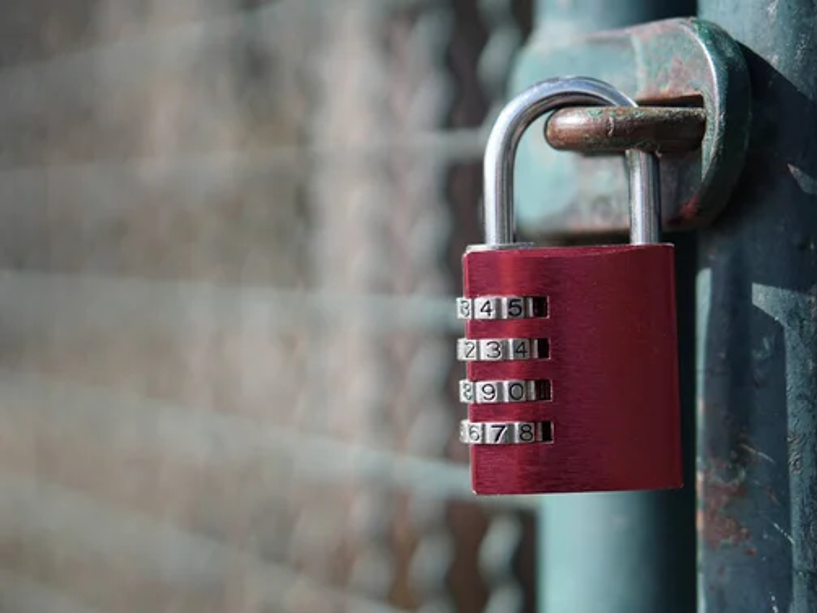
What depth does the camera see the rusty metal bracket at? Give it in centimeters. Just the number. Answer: 39.2
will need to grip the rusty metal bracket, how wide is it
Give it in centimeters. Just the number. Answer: 4.3
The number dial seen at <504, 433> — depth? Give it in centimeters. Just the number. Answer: 38.0
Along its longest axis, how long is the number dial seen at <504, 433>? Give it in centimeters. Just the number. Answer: 1.6
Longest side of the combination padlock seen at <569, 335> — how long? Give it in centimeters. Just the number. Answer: 7.5
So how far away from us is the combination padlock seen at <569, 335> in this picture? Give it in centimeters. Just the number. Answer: 37.8
